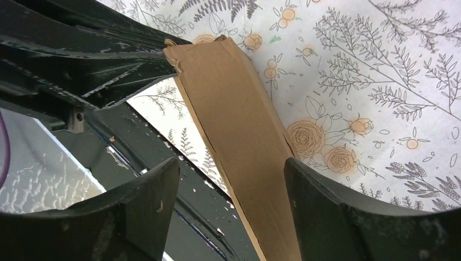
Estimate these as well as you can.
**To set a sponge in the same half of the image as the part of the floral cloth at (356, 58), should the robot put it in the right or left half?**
Right.

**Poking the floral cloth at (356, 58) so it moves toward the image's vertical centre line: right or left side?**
Right.

